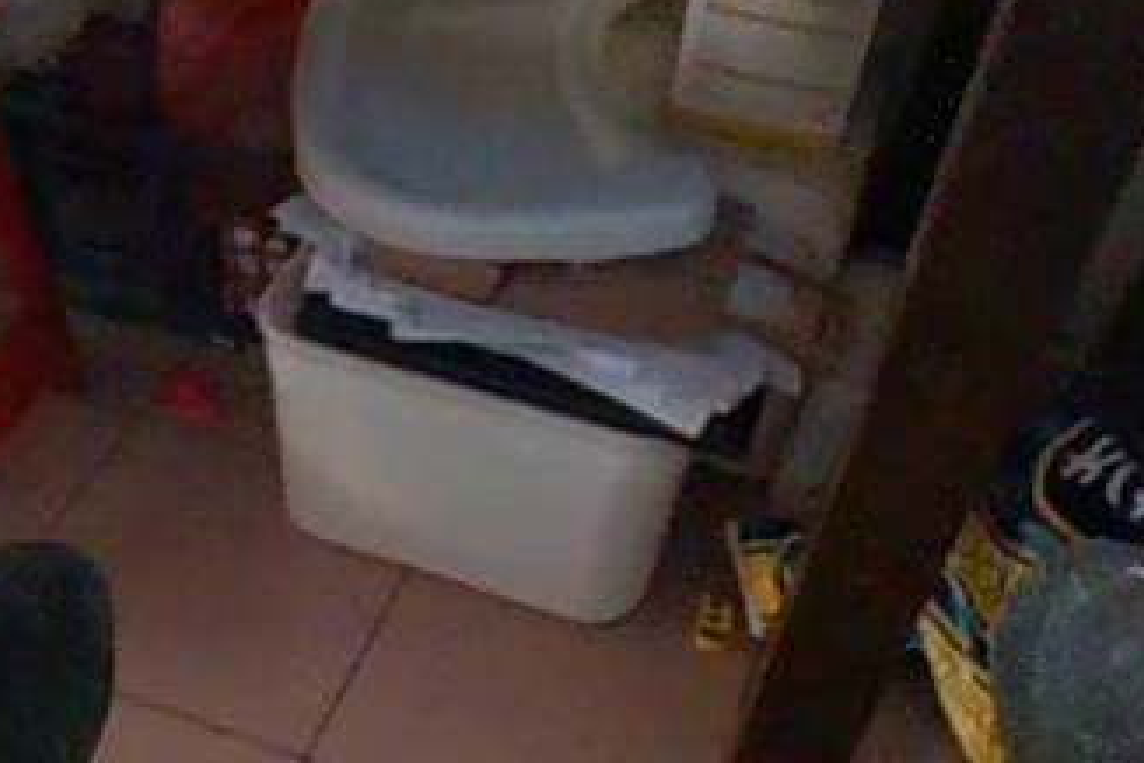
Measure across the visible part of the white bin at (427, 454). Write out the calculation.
Physical span ≈ 29.0 cm
Edge pixels: (270, 376), (652, 567)
Apparent span = √((652 − 270)² + (567 − 376)²) = 427 px
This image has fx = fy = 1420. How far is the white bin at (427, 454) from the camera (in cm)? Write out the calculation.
Depth = focal length × physical span ÷ apparent span = 1420 × 29.0 ÷ 427 = 96.4 cm
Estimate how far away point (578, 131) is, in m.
0.970
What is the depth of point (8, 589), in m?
0.082
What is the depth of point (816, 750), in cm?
75.3
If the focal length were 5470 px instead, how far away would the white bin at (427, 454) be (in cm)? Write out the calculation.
Depth = focal length × physical span ÷ apparent span = 5470 × 29.0 ÷ 427 = 371.5 cm
